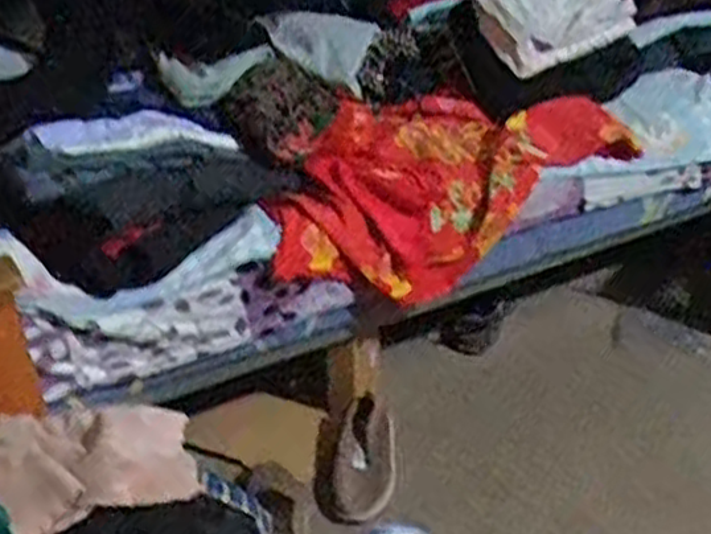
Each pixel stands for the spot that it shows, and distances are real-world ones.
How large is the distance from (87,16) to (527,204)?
67.7 centimetres

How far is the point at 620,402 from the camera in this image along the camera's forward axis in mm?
1586

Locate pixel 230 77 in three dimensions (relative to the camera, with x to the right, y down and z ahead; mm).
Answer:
(-169, -258, 1245)

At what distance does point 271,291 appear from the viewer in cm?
121.6

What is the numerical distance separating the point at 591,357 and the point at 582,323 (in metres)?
0.066

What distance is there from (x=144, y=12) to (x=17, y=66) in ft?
0.580

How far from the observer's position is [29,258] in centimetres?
105.8

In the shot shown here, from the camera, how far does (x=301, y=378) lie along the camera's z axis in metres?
1.399

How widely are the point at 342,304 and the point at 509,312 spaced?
0.465 m

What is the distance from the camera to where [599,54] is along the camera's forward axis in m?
1.442

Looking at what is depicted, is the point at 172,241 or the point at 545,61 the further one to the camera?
the point at 545,61

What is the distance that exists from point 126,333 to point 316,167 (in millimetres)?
341

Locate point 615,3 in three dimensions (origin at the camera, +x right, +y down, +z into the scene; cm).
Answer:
(41.1, -41.7, 141.8)

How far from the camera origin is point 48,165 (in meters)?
1.066

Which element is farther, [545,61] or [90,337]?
[545,61]

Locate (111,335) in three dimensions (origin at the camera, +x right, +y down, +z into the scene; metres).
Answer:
(-0.298, 0.084, 1.116)

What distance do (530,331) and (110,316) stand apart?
0.814 meters

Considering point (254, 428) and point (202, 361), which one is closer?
point (202, 361)

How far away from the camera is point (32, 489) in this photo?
0.687 metres

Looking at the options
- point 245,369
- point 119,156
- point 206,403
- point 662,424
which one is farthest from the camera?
point 662,424

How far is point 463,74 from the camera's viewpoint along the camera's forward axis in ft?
5.141

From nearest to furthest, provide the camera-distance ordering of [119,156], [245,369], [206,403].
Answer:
[119,156] → [245,369] → [206,403]

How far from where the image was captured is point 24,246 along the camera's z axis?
106.2 cm
